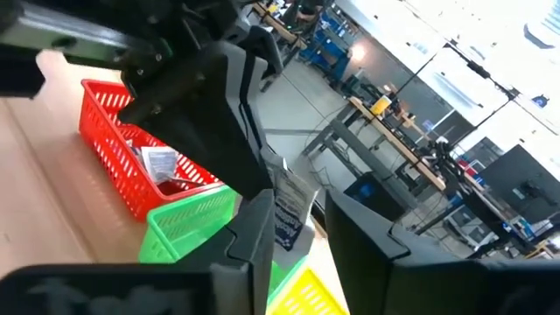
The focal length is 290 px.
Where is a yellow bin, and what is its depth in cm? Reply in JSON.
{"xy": [308, 300], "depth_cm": 29.7}
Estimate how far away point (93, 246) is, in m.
0.23
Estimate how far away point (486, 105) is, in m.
3.54
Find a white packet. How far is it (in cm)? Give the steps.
Pixel: (160, 157)
Edges: (159, 147), (159, 183)
Size in pixels = 183 - 147 = 36 px
Real size ≈ 4.2 cm
Distance from the camera = focal length · real size / size in pixels = 290 · 4.2 / 36 = 33.8 cm
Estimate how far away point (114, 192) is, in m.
0.27
